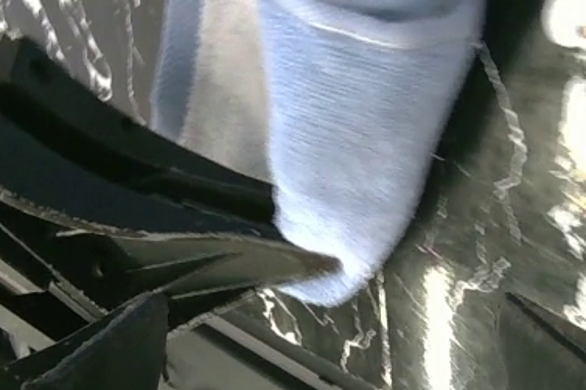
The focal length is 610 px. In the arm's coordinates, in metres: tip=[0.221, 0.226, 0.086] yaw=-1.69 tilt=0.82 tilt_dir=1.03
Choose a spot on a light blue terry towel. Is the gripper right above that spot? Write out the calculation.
Light blue terry towel: pixel (325, 2)
Going straight down, the gripper lands at: (496, 195)
Offset right in the picture ≈ -0.037 m
Offset up in the picture ≈ 0.060 m
Picture right, in the arm's axes = (cos(yaw), sin(yaw)) = (cos(-1.69), sin(-1.69)) = (-0.119, -0.993)
Picture up, in the arm's axes = (-sin(yaw), cos(yaw)) = (0.993, -0.119)
Move = offset right · picture right + offset up · picture up = -0.037 · (-0.119, -0.993) + 0.060 · (0.993, -0.119) = (0.064, 0.030) m
New position = tip + move = (0.221, 0.226) + (0.064, 0.030) = (0.285, 0.256) m
Distance to move = √(0.064² + 0.030²) = 0.071 m
Lined up (within 0.02 m)? 0.071 ≥ 0.02, so no
